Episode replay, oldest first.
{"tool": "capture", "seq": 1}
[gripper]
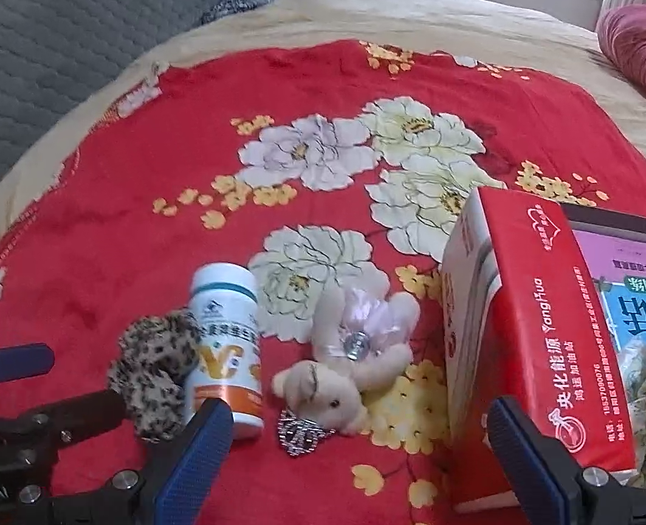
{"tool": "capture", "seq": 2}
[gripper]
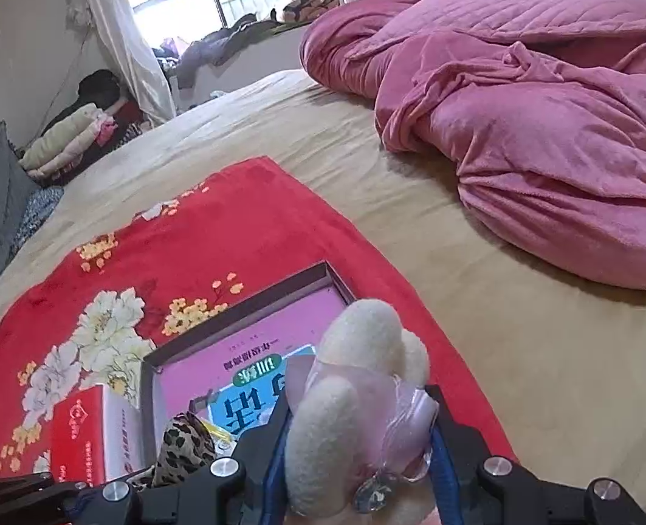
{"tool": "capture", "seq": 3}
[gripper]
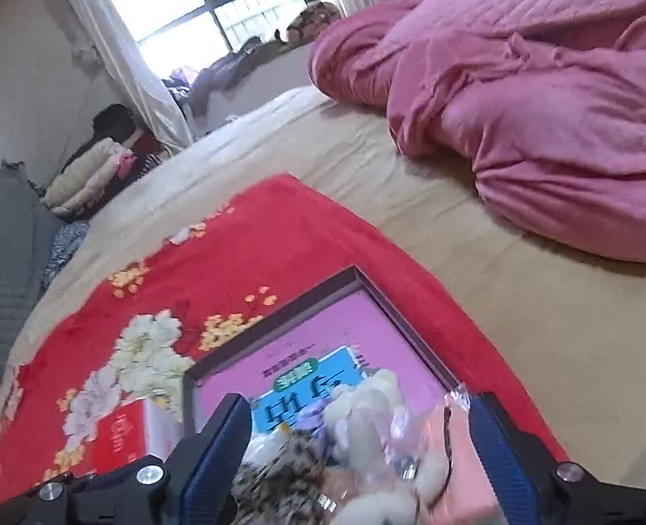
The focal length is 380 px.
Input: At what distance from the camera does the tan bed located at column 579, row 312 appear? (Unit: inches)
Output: 10.3 inches
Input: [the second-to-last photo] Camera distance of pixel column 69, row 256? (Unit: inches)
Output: 25.3 inches
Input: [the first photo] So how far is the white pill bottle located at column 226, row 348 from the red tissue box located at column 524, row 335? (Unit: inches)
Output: 6.3 inches
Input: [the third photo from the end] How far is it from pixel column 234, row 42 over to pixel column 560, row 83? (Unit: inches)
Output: 28.3 inches
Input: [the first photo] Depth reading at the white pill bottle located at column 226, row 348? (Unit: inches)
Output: 8.2 inches
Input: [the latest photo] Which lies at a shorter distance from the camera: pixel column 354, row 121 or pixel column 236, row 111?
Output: pixel column 354, row 121
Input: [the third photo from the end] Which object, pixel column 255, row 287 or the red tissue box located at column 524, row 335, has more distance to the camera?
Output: pixel column 255, row 287
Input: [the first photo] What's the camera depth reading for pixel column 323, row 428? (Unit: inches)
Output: 7.7 inches
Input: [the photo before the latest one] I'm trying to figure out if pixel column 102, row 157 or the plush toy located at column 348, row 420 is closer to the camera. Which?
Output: the plush toy located at column 348, row 420
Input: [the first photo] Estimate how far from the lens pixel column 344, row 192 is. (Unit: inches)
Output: 13.5 inches
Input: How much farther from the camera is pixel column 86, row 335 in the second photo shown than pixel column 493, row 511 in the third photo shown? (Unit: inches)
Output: 13.2 inches
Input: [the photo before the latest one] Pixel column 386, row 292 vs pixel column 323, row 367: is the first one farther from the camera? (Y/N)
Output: Y
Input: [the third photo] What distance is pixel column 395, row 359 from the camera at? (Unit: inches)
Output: 12.1 inches
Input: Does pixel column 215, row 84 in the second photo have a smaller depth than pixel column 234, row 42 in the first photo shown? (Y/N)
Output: N
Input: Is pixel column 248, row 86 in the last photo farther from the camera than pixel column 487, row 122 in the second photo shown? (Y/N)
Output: Y
